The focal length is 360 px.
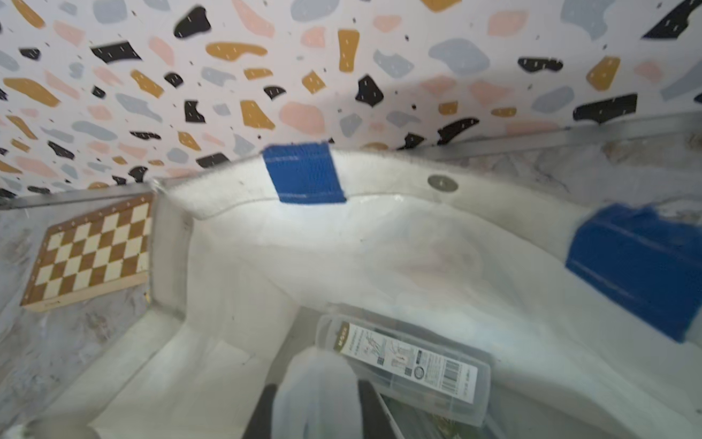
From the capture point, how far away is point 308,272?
11.50 inches

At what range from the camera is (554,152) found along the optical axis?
410 millimetres

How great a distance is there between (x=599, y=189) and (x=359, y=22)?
28.1 cm

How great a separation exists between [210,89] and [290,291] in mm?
248

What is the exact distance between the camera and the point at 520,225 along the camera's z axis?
0.161 m

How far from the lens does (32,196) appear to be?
0.637m

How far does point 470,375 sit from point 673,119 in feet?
1.096

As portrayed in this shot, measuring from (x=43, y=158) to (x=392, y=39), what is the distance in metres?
0.587

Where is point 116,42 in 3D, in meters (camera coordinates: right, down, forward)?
(-0.257, -0.180, 0.360)

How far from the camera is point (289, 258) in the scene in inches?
10.35

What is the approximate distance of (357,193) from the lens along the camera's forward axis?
0.193m

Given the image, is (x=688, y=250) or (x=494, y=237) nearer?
(x=688, y=250)

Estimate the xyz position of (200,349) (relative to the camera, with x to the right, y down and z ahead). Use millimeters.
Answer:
(-90, 72, 210)

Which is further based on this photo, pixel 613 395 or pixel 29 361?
pixel 29 361

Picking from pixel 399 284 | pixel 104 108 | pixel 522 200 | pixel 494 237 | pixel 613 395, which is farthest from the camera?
pixel 104 108

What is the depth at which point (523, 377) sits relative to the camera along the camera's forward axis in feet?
0.966

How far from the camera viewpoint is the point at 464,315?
0.277m

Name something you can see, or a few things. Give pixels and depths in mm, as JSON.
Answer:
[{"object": "printed barcode label", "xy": [407, 366], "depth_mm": 293}]
